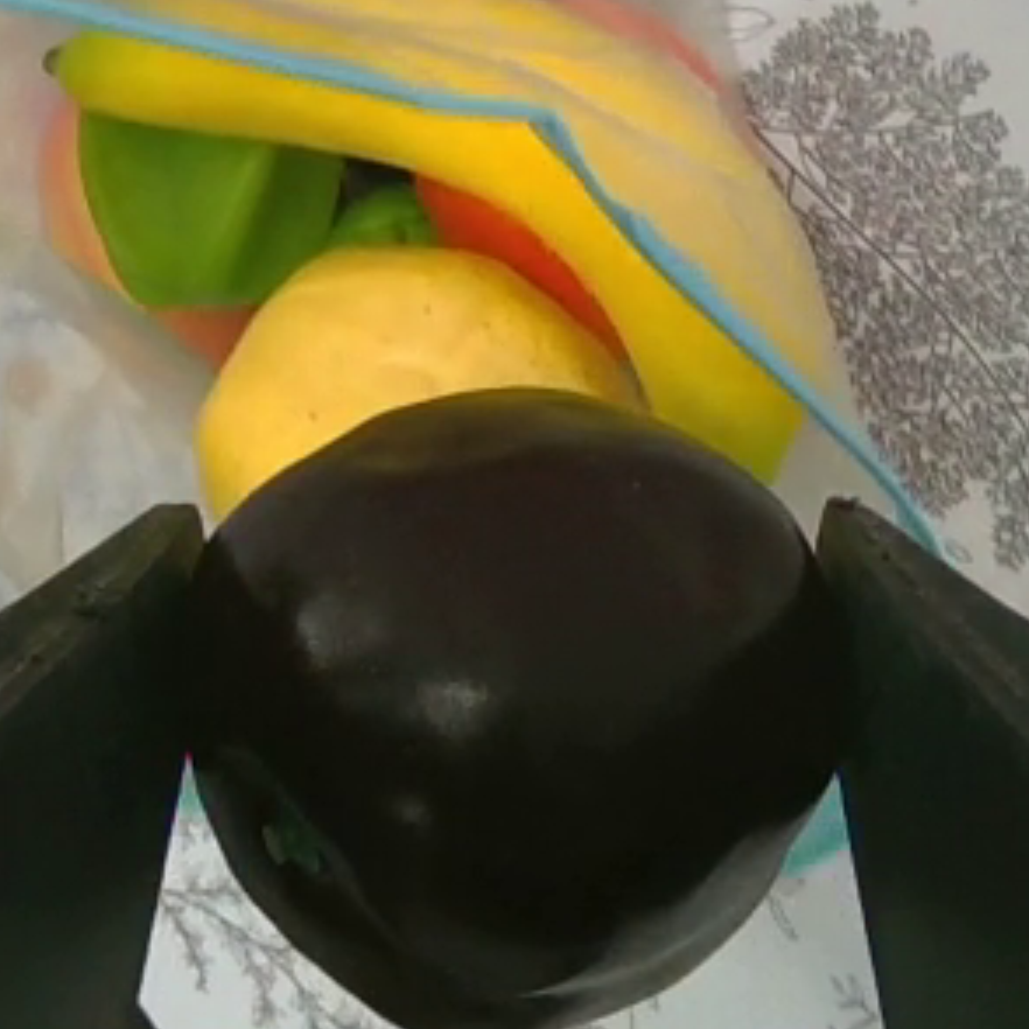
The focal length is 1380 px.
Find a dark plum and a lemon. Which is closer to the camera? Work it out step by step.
Dark plum: at (502, 680), depth ≈ 11.0 cm
Lemon: at (376, 372), depth ≈ 22.1 cm
Comparison: 11.0 < 22.1
Closer: dark plum
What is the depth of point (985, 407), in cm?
28.9
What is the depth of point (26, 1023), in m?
0.09
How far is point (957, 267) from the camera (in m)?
0.29
